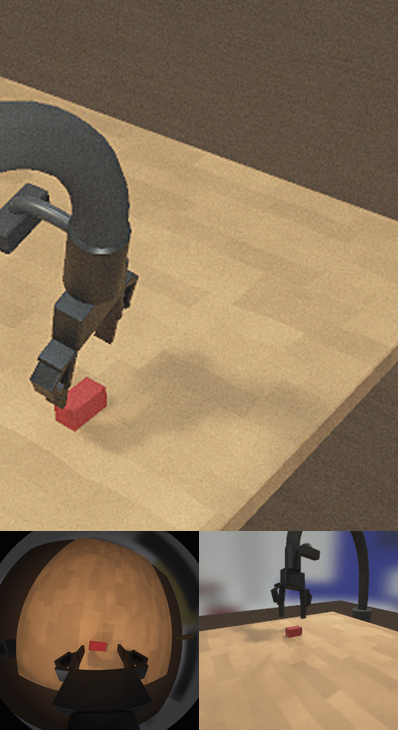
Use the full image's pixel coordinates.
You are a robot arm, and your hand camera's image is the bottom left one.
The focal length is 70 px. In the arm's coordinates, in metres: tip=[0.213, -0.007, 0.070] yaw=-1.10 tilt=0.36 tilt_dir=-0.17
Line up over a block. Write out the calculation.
Block: pixel (97, 646)
Where the gripper would land: (98, 647)
Offset right in the image: about -0.003 m
Offset up in the image: about 0.003 m
Image right, in the arm's axes = (cos(yaw), sin(yaw)) = (cos(-1.10), sin(-1.10)) = (0.454, -0.891)
Image up, in the arm's axes = (-sin(yaw), cos(yaw)) = (0.891, 0.454)
Move = offset right * image right + offset up * image up = -0.003 * (0.454, -0.891) + 0.003 * (0.891, 0.454) = (0.001, 0.004) m
Goal = tip + move = (0.213, -0.007) + (0.001, 0.004) = (0.214, -0.003) m
Length of the move = sqrt(0.001^2 + 0.004^2) = 0.004 m
Lined up before the move (within 0.02 m)? 0.004 < 0.02, so yes
